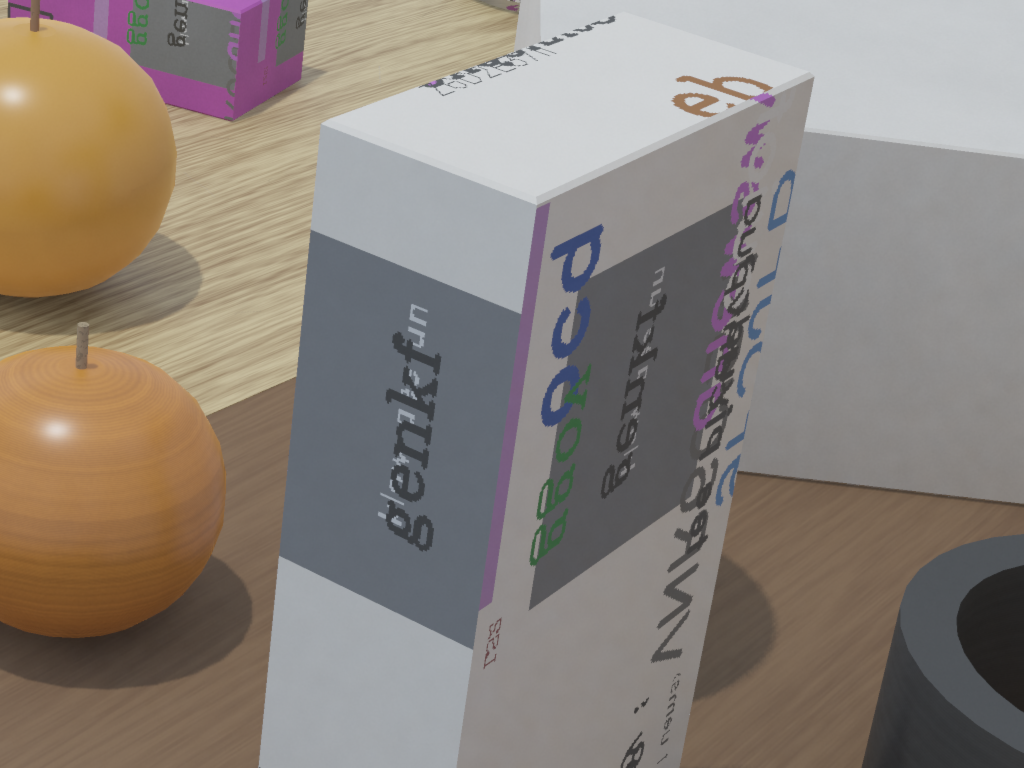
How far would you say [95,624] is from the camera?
1.646 feet

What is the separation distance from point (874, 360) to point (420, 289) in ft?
0.929

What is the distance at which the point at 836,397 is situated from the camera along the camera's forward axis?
618 millimetres

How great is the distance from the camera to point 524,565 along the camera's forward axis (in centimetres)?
37.4

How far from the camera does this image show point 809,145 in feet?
1.923

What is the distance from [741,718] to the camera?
0.525 metres

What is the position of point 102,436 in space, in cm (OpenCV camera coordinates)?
(-8.6, 1.1, 48.9)

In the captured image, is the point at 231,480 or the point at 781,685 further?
the point at 231,480

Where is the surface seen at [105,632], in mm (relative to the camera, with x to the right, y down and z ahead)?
(-89, 54, 509)

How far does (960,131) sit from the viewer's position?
597mm

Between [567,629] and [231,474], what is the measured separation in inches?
8.40

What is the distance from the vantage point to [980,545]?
511 millimetres

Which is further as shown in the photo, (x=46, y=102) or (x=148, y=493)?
(x=46, y=102)

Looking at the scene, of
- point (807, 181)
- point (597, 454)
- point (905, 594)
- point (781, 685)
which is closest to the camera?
point (597, 454)

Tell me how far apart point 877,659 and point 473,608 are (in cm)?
21.2

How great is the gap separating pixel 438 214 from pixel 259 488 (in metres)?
0.255

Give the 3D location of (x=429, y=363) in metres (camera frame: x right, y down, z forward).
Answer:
(-0.013, -0.003, 0.355)

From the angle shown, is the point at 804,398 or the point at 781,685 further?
the point at 804,398

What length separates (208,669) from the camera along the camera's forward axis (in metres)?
0.516

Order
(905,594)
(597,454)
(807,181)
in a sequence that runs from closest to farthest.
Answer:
(597,454)
(905,594)
(807,181)

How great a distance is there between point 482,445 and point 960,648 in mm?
157

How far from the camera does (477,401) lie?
0.352 metres

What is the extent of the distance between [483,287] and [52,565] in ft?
0.581
